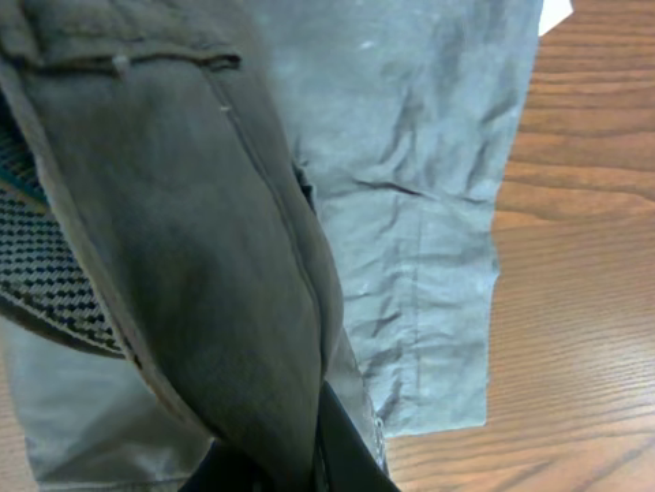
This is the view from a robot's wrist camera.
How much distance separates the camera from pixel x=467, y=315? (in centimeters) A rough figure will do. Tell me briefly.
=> Pixel x=467, y=315 has a depth from the camera of 27 centimetres.
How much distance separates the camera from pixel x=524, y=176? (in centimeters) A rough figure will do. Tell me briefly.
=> Pixel x=524, y=176 has a depth from the camera of 28 centimetres.
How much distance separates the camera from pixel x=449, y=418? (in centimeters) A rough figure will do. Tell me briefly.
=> Pixel x=449, y=418 has a depth from the camera of 28 centimetres.
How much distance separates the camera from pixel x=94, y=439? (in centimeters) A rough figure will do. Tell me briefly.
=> Pixel x=94, y=439 has a depth from the camera of 22 centimetres.
